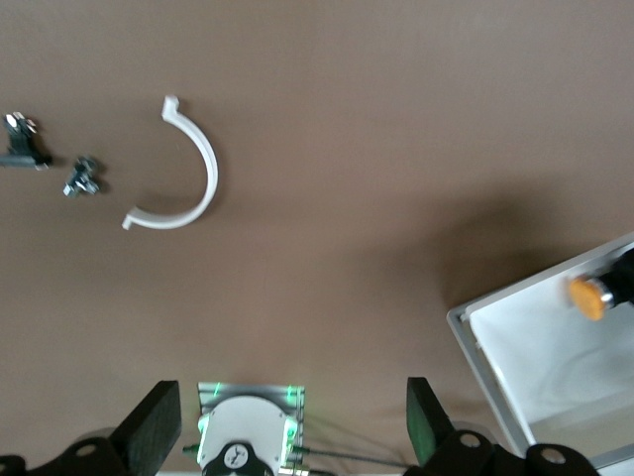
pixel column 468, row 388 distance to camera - 707 mm.
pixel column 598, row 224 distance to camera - 556 mm.
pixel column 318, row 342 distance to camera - 656 mm.
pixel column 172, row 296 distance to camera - 610 mm.
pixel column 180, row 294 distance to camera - 608 mm.
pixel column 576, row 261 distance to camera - 573 mm.
